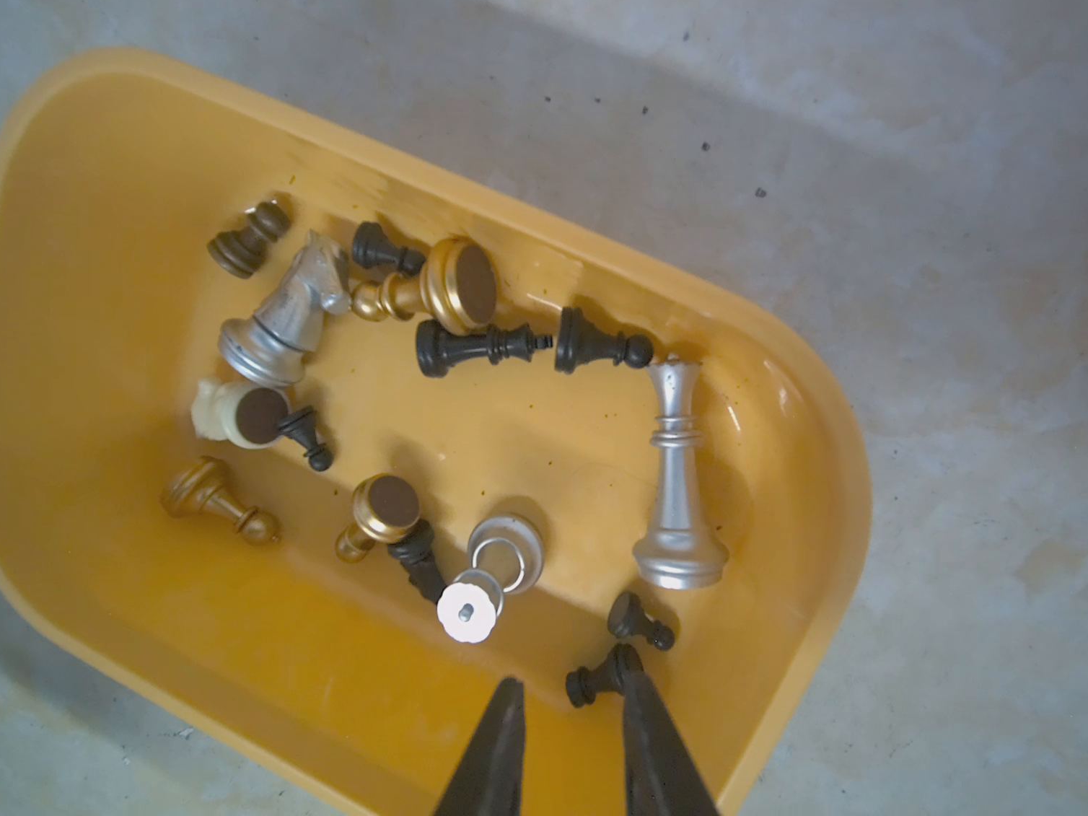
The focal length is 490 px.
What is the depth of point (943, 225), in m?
0.153
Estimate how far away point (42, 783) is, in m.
0.259
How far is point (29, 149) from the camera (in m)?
0.131
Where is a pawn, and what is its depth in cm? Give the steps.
Pixel: (581, 345)
Edges: (558, 338), (654, 348)
Span in the image = sqrt((654 - 558)**2 + (348 - 338)**2) = 97 px
True span ~ 3.2 cm
Depth = focal length * true span / span in the image = 490 * 3.2 / 97 = 16.2 cm
